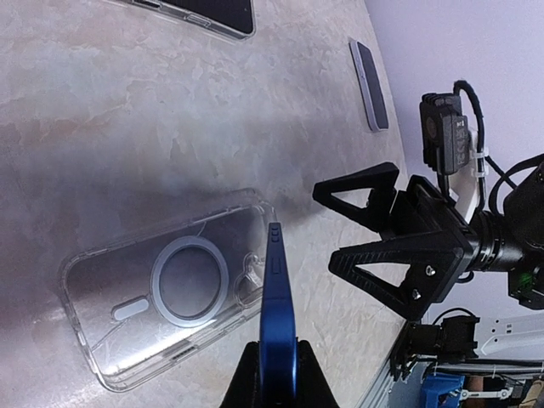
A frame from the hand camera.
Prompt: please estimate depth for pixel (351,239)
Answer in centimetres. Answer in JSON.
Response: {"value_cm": 34.5}

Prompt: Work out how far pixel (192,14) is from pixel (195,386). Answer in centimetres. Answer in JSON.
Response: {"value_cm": 24.7}

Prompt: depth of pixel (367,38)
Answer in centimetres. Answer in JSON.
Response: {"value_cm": 50.4}

